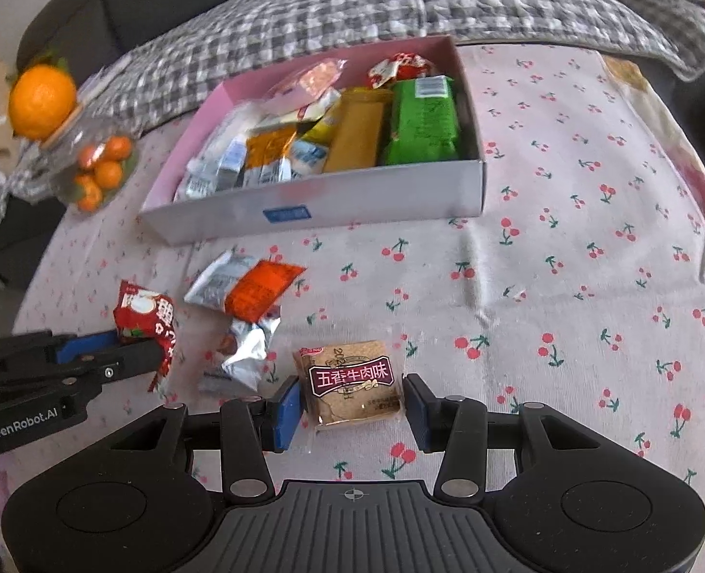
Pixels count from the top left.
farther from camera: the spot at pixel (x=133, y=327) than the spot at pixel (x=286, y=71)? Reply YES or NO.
NO
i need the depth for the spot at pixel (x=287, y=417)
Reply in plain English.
4.0 inches or so.
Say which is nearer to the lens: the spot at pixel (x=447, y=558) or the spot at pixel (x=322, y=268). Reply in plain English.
The spot at pixel (x=447, y=558) is nearer.
